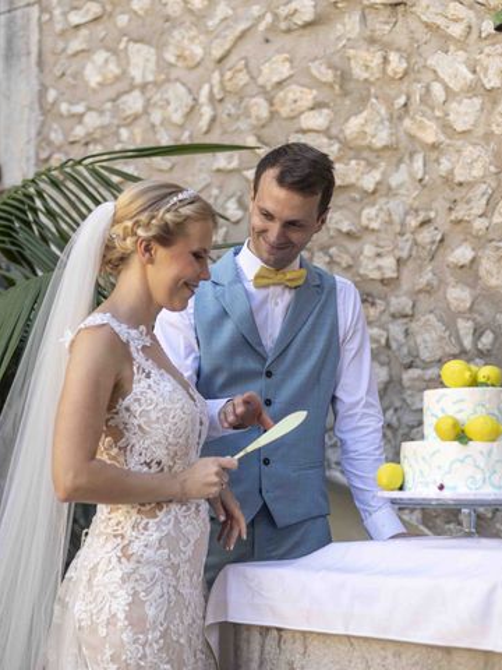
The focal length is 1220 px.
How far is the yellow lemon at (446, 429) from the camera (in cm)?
261.5
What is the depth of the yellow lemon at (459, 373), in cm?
271.9
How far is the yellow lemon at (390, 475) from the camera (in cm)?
271.1
